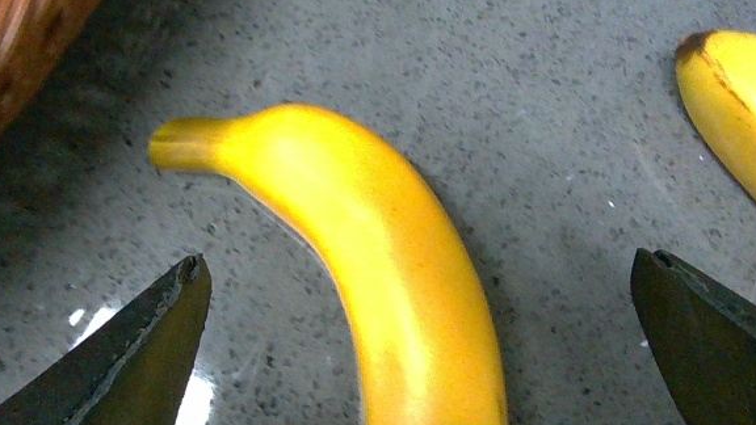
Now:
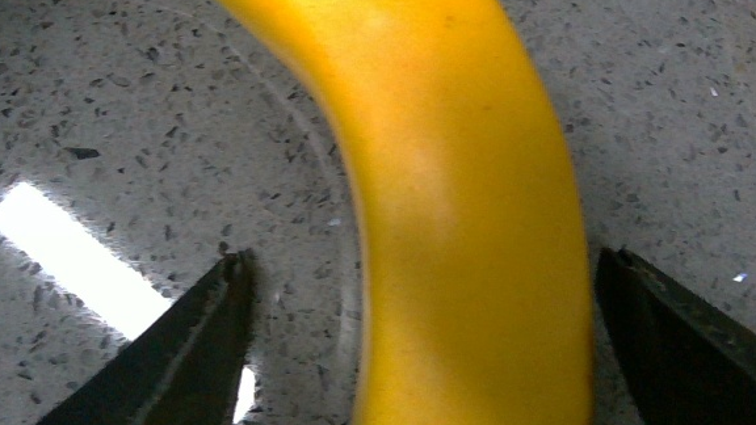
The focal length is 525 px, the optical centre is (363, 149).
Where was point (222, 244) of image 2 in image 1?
[269, 358]
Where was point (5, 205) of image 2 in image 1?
hidden
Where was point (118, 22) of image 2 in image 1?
[186, 210]
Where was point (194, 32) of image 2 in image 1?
[237, 210]
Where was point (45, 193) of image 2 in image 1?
hidden
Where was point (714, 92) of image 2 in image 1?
[611, 204]
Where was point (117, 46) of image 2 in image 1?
[187, 227]
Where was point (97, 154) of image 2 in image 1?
hidden
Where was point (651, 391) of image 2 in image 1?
on the gripper
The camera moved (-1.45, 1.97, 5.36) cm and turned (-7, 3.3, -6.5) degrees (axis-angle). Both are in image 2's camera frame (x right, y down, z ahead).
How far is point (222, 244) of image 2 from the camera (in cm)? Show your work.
In image 1: (269, 358)
Lens distortion: small
Without the rotation = (269, 358) rotated by (7, -3.3, 6.5) degrees = (223, 276)
Disparity in y = 276 − 244 = 32 px
Pixels from centre = 276 − 149 = 127 px
Depth = (focal length × move down − pixels from centre × move ahead) ÷ disparity = (525 × 1.97 − 127 × 5.36) ÷ 32 = (1034.25 − 680.72) ÷ 32 = 353.53 ÷ 32 = 11.0 cm
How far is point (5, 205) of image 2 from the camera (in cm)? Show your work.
In image 1: hidden, so can't triangulate
Depth ≈ 10.0 cm
